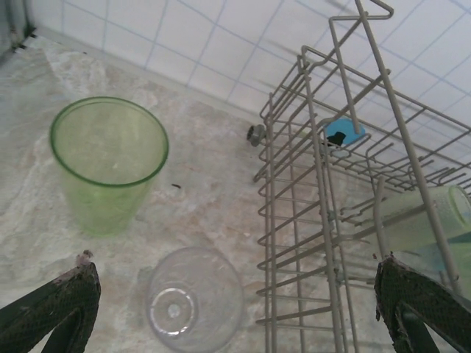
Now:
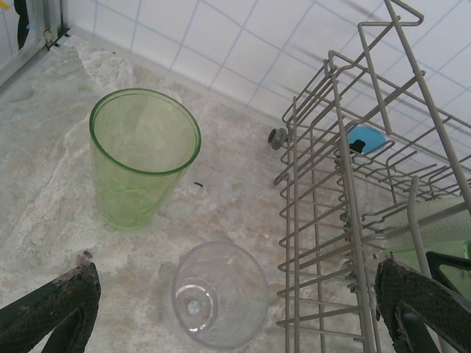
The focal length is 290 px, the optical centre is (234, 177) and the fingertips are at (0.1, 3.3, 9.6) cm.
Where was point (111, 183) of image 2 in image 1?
[79, 196]
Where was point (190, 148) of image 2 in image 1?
[158, 155]
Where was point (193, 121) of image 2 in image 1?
[160, 128]
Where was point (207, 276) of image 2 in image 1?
[186, 279]
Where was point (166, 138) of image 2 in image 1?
[133, 147]
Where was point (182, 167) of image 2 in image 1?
[149, 176]
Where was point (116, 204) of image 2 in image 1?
[88, 214]
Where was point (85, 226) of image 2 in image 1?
[59, 236]
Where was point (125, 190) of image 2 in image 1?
[93, 202]
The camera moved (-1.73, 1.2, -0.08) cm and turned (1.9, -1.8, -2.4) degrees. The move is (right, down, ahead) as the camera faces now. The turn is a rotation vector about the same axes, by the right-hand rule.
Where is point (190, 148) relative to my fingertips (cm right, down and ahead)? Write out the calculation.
In image 1: (158, 155)
Lens distortion: small
Corrected for the turn = (158, 155) rotated by (-1.9, 1.8, 2.4) degrees = (169, 162)
Shift in x = 169 - 190 = -21 px
Pixels from centre = 169 - 234 = -65 px
Depth = (focal length * move right - pixels from centre * move ahead) / shift = (290 * (-1.73) - (-65) * (-0.08)) / (-21) = (-501.7 - 5.2) / (-21) = -506.9 / (-21) = 24.1 cm
Right of the camera = (x - centre x) * depth / focal length = (190 - 234) * 24.1 / 290 = -3.7 cm
Down from the camera = (y - centre y) * depth / focal length = (148 - 177) * 24.1 / 290 = -2.4 cm
From the fingertips = (right, down, depth) - fingertips = (-3.7, -2.4, 24.1) - (0.1, 3.3, 9.6) = (-3.8, -5.7, 14.5) cm
Between the fingers? no
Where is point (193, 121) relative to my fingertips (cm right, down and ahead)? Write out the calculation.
In image 1: (160, 128)
Lens distortion: small
Corrected for the turn = (160, 128) rotated by (-1.9, 1.8, 2.4) degrees = (172, 135)
Shift in x = 172 - 193 = -21 px
Pixels from centre = 172 - 234 = -62 px
Depth = (focal length * move right - pixels from centre * move ahead) / shift = (290 * (-1.73) - (-62) * (-0.08)) / (-21) = (-501.7 - 4.96) / (-21) = -506.66 / (-21) = 24.1 cm
Right of the camera = (x - centre x) * depth / focal length = (193 - 234) * 24.1 / 290 = -3.4 cm
Down from the camera = (y - centre y) * depth / focal length = (121 - 177) * 24.1 / 290 = -4.7 cm
From the fingertips = (right, down, depth) - fingertips = (-3.4, -4.7, 24.1) - (0.1, 3.3, 9.6) = (-3.5, -8.0, 14.5) cm
Between the fingers? no
